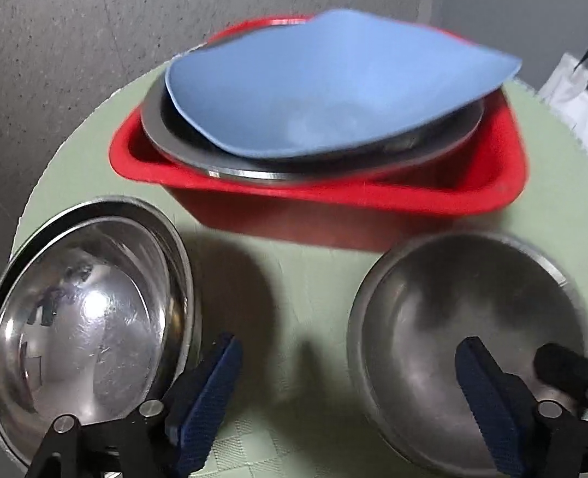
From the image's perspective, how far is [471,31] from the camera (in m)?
0.81

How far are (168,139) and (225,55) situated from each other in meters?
0.11

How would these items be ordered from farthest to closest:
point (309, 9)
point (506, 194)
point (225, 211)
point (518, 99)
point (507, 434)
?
1. point (309, 9)
2. point (518, 99)
3. point (225, 211)
4. point (506, 194)
5. point (507, 434)

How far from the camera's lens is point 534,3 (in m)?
0.55

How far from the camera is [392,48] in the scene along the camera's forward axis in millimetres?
243

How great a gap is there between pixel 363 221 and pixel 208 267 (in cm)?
11.6

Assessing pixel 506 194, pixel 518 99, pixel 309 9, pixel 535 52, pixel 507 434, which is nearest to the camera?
pixel 507 434

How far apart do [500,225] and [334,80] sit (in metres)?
0.18

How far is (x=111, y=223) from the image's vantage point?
0.17 m

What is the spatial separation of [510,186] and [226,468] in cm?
22.5

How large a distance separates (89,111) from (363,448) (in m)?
0.97

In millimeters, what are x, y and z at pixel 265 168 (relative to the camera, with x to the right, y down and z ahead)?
(-15, -34, 163)

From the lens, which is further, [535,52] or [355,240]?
[535,52]

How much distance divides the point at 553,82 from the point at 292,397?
37.91 inches

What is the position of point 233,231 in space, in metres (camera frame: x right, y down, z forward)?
(-0.045, -0.005, 0.250)

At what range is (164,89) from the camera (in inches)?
8.57

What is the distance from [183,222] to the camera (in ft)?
0.87

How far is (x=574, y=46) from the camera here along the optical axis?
1.696 ft

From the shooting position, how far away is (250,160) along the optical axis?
16.9cm

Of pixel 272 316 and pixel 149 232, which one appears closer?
pixel 149 232

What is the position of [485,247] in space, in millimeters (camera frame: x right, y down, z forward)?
(105, 4, 165)

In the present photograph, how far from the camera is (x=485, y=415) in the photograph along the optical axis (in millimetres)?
71

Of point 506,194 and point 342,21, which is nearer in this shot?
point 506,194
